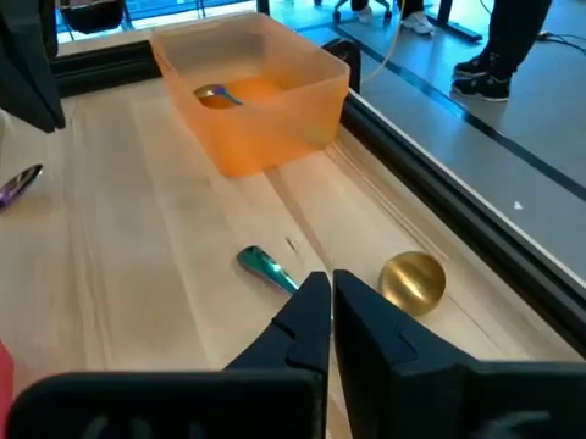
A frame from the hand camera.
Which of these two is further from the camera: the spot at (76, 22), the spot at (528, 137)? The spot at (528, 137).
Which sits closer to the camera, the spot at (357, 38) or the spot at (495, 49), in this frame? The spot at (495, 49).
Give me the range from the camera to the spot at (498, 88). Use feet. 7.0ft.
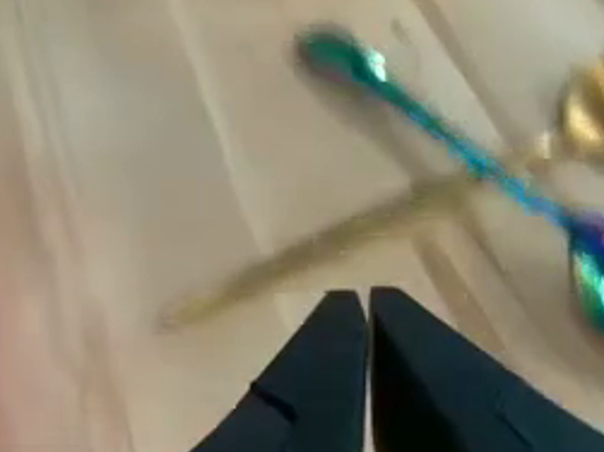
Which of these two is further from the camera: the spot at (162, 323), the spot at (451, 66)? The spot at (451, 66).
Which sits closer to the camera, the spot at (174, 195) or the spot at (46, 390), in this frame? The spot at (46, 390).
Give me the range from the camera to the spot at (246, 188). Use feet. 0.8ft.
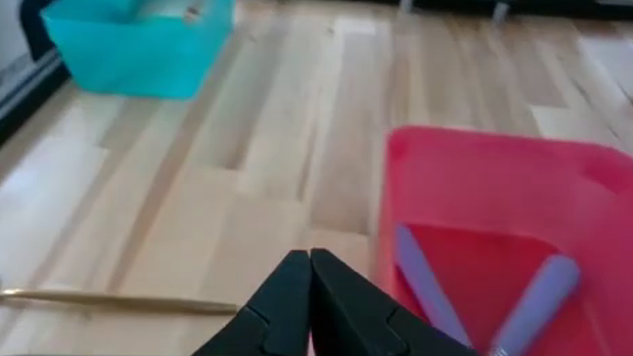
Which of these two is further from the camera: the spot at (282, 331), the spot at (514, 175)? The spot at (514, 175).
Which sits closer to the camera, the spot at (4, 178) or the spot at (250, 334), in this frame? The spot at (250, 334).
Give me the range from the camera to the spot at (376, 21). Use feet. 1.7ft.
